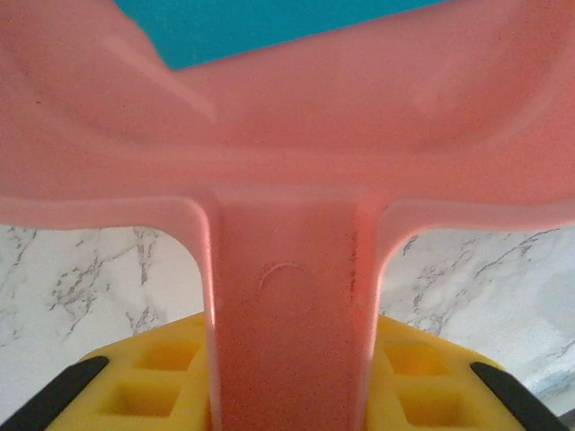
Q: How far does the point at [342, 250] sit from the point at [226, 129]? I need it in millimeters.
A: 45 millimeters
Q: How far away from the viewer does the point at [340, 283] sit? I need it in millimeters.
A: 53 millimeters
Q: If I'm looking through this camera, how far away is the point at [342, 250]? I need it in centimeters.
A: 5.2 centimeters
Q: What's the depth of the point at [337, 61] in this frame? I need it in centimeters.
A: 8.0 centimeters
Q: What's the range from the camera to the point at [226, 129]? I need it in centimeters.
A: 8.2 centimeters
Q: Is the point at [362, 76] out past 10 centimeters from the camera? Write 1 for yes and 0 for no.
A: 0
